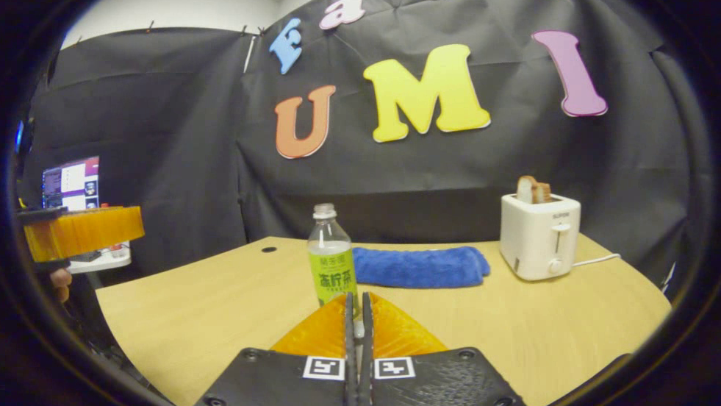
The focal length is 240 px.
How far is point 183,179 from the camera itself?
88.2cm

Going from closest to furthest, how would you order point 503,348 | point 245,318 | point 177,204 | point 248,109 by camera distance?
point 503,348 < point 245,318 < point 177,204 < point 248,109

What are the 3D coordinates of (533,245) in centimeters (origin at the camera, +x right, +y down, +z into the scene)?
(29.3, 7.9, 32.9)

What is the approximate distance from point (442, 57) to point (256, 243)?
3.273ft

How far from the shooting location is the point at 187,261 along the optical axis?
907 mm

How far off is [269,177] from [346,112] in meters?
0.443

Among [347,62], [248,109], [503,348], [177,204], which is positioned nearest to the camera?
[503,348]

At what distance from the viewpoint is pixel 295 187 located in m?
0.887

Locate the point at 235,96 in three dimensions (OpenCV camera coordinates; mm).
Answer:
(-643, -633, 1030)

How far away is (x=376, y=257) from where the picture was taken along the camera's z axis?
0.601m

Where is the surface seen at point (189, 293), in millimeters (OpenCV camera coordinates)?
(-398, 240, 424)

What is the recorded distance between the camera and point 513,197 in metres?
0.484

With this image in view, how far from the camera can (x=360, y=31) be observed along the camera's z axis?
680mm

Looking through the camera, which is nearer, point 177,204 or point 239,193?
point 177,204

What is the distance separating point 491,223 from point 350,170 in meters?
0.454

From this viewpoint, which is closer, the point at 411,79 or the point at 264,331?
the point at 264,331

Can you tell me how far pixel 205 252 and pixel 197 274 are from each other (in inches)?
19.18

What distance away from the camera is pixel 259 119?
0.970 meters

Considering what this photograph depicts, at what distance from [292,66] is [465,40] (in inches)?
28.40

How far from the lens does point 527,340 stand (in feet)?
0.642

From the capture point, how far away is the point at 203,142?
93.6 centimetres

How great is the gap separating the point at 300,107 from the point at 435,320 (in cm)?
89.0

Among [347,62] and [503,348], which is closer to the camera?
[503,348]
